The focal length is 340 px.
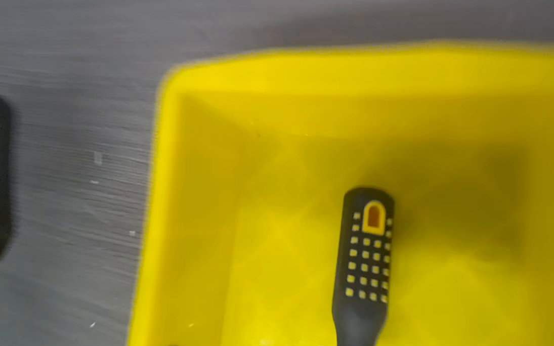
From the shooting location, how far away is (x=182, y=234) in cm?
17.0

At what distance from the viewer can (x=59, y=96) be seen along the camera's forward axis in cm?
30.3

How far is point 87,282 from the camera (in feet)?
0.882

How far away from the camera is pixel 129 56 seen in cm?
27.5

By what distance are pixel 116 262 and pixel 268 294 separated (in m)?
0.125

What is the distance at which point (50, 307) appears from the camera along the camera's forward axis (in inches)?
11.14

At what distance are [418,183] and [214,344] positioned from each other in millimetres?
147

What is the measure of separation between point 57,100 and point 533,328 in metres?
0.361

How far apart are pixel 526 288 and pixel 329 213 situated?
0.328 ft

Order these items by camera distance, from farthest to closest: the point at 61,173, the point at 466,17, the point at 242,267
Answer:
the point at 61,173, the point at 242,267, the point at 466,17

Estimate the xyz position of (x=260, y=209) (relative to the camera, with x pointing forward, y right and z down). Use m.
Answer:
(0.210, -0.009, 0.021)

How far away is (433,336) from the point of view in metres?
0.165

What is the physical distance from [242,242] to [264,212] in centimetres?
2.3

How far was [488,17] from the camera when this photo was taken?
0.558ft

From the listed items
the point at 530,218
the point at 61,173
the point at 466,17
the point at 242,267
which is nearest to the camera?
the point at 530,218

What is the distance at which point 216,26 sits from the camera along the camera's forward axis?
0.244m

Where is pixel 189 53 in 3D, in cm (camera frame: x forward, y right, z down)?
(25.1, -6.2, -8.1)

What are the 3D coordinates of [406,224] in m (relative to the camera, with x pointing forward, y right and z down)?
(0.175, 0.069, 0.026)

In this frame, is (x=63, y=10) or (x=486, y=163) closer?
(x=486, y=163)

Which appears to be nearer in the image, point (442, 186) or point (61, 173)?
point (442, 186)

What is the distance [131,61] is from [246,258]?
0.565ft

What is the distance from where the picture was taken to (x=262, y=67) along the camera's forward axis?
0.140 meters
